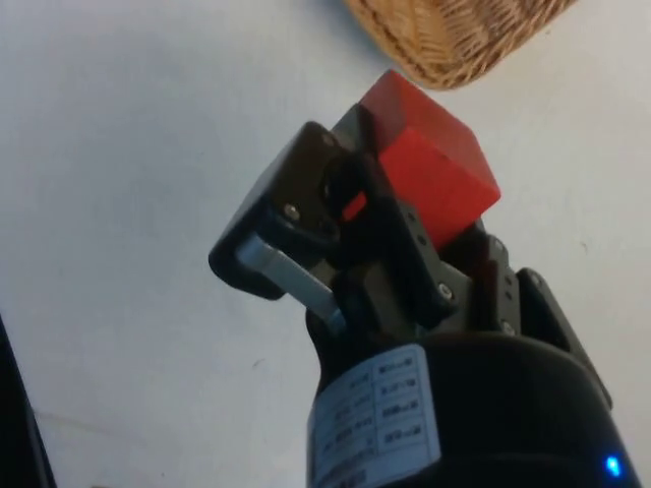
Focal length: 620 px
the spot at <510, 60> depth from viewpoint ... 0.47m
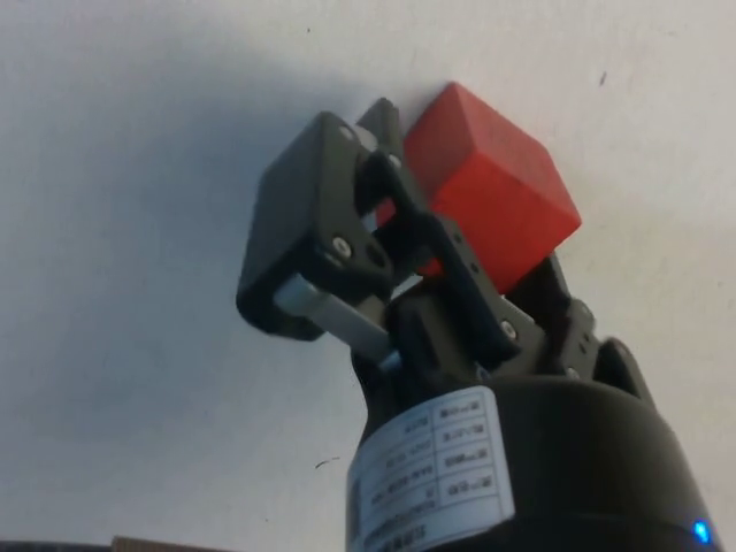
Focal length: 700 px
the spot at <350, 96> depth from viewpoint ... 0.25m
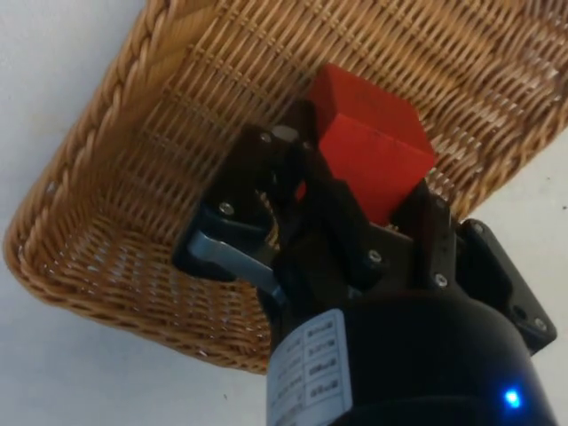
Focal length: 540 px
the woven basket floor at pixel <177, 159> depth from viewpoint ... 0.30m
